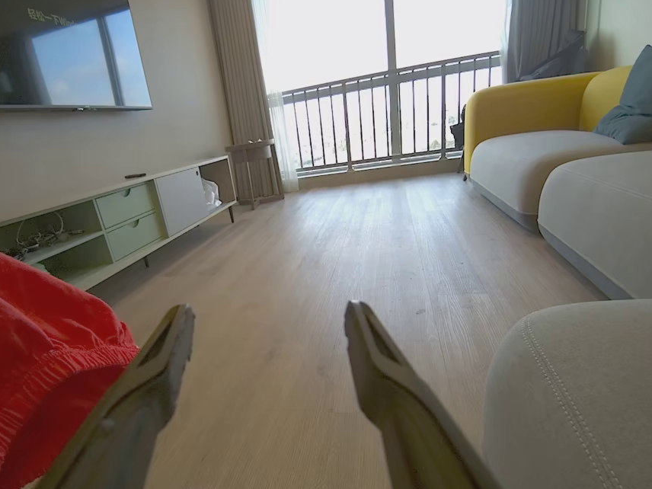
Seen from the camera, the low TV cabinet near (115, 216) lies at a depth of 5.0 feet.
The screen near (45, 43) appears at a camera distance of 4.9 feet.
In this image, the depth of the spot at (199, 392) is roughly 3.1 feet.
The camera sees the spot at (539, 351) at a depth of 1.5 feet.
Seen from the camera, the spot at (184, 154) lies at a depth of 8.9 feet.
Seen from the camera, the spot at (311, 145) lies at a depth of 12.5 feet.
